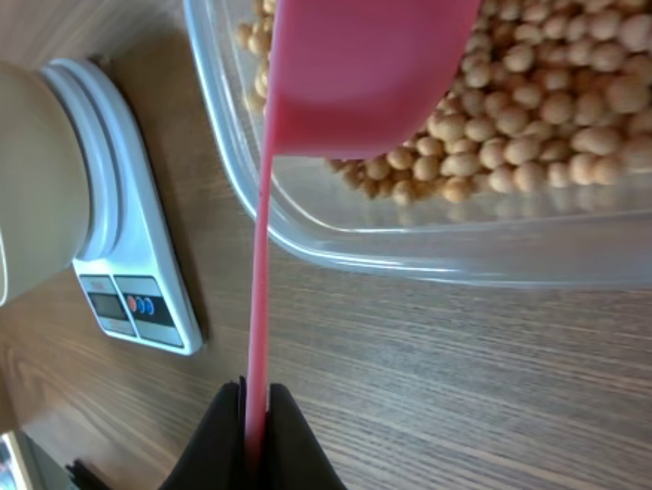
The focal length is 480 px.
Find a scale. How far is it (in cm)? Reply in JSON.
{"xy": [127, 265], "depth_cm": 34.2}
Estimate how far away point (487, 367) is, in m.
0.182
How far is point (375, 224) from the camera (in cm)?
12.7
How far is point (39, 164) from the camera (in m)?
0.269
